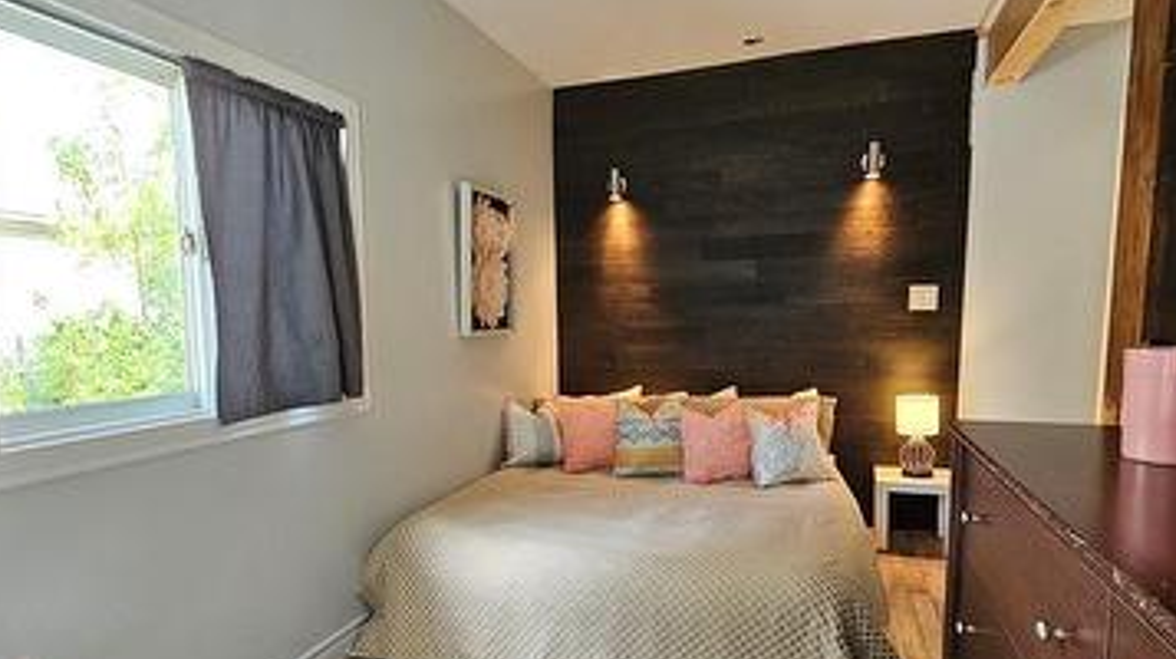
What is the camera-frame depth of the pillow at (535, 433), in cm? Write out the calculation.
Edges: (531, 401), (531, 467)
Physical size parallel to the image plane ≈ 32.2 cm
Apparent size = 467 − 401 = 66 px
Focal length ≈ 680 px
Distance from the camera = focal length × physical size / apparent size = 680 × 32.2 / 66 = 331.8 cm
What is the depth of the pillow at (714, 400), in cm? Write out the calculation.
Edges: (684, 409), (738, 396)
Physical size parallel to the image plane ≈ 27.0 cm
Apparent size = √((738 − 684)² + (409 − 396)²) = 56 px
Distance from the camera = focal length × physical size / apparent size = 680 × 27.0 / 56 = 327.9 cm
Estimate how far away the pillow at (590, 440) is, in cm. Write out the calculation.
Edges: (587, 397), (587, 472)
Physical size parallel to the image plane ≈ 35.9 cm
Apparent size = 472 − 397 = 75 px
Distance from the camera = focal length × physical size / apparent size = 680 × 35.9 / 75 = 325.5 cm
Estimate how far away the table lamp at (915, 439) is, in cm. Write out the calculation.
Edges: (917, 392), (917, 477)
Physical size parallel to the image plane ≈ 41.6 cm
Apparent size = 477 − 392 = 85 px
Distance from the camera = focal length × physical size / apparent size = 680 × 41.6 / 85 = 332.8 cm
